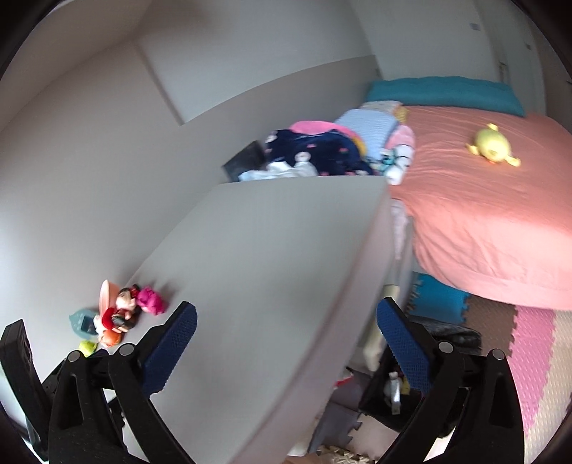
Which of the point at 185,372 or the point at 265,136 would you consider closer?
the point at 185,372

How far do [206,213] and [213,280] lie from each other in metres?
0.242

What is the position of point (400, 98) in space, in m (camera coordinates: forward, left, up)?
(1.254, -0.877, 1.095)

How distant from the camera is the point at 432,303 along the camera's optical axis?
801mm

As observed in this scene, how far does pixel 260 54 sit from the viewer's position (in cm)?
64.1

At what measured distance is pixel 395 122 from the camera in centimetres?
86.3

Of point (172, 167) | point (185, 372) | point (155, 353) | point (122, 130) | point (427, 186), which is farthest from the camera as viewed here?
point (427, 186)

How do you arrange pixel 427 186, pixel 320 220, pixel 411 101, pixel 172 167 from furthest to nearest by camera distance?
pixel 411 101, pixel 427 186, pixel 172 167, pixel 320 220

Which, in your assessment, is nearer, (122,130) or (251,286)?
(251,286)

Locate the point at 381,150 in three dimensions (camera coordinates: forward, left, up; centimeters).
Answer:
(72.4, -36.2, 34.2)

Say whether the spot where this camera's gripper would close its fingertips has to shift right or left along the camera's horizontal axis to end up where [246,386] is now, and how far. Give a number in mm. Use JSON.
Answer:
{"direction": "left", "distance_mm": 40}

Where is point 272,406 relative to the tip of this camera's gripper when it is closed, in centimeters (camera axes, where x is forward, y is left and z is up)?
(3.2, 1.4, -11.6)

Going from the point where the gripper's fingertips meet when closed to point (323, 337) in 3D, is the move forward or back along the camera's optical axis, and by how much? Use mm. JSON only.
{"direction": "forward", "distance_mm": 75}

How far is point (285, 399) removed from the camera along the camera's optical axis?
16.7 centimetres

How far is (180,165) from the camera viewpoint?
531 millimetres

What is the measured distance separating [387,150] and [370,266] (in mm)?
648

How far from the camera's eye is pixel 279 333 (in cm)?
21.8

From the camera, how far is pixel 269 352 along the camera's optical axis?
205 millimetres

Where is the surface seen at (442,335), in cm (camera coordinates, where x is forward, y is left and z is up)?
(54.0, -51.7, -31.3)

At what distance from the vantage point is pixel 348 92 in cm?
120.8

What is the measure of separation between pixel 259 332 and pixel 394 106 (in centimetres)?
154.2

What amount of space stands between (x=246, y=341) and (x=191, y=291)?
0.492ft

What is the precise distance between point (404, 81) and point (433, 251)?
5.018 ft

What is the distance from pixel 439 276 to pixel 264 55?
3.756 ft

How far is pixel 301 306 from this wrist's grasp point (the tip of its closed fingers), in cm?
10.8

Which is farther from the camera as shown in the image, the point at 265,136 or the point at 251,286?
the point at 265,136

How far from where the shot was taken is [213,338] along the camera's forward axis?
24.3 centimetres
